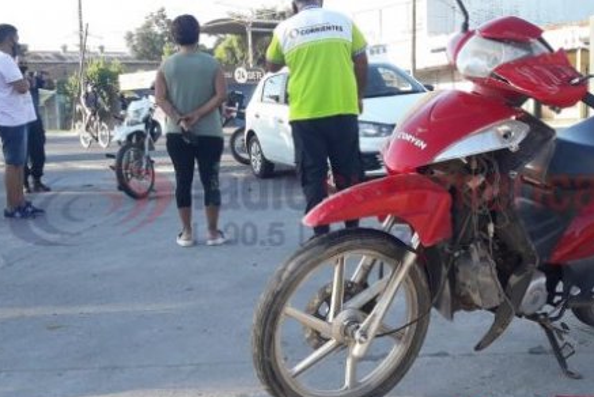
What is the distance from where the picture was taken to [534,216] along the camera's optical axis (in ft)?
11.7

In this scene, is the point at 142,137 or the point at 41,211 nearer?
the point at 41,211

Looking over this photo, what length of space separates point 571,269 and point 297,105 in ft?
8.28

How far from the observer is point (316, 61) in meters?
5.55

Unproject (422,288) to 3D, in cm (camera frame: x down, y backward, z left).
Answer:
(37, -341, -52)

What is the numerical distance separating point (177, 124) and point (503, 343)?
346 centimetres

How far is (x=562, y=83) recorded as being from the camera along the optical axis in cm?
322

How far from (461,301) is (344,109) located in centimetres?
243

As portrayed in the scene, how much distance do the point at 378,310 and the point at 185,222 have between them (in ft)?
12.4

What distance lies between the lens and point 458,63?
347cm

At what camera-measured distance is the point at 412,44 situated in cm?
3693

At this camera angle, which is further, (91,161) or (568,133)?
(91,161)

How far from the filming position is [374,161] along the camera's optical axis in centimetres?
920

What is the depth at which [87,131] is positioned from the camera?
76.3 feet

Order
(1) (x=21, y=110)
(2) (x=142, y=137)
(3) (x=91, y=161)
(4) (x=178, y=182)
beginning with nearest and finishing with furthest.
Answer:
1. (4) (x=178, y=182)
2. (1) (x=21, y=110)
3. (2) (x=142, y=137)
4. (3) (x=91, y=161)

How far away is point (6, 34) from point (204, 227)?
298 cm

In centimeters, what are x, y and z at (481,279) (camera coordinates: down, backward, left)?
(33, -335, -75)

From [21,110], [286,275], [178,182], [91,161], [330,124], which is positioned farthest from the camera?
[91,161]

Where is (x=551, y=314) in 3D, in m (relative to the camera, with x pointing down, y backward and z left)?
(0.52, -3.69, -1.15)

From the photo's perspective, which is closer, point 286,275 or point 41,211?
point 286,275

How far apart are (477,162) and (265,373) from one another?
119 cm

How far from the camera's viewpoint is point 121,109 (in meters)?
14.9

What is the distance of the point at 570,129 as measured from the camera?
4.01m
